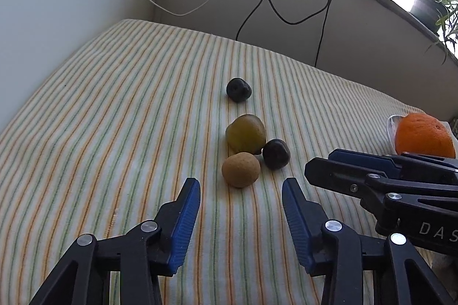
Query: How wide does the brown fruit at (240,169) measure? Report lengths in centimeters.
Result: My estimate is 2.6 centimeters.
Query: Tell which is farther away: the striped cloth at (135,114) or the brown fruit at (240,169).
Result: The striped cloth, I'd say.
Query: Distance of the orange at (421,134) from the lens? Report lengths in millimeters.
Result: I'd estimate 164 millimeters.
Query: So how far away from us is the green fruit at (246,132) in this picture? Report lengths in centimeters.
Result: About 16.9 centimeters from the camera.
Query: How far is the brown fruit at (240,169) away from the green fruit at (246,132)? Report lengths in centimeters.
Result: About 3.2 centimeters.
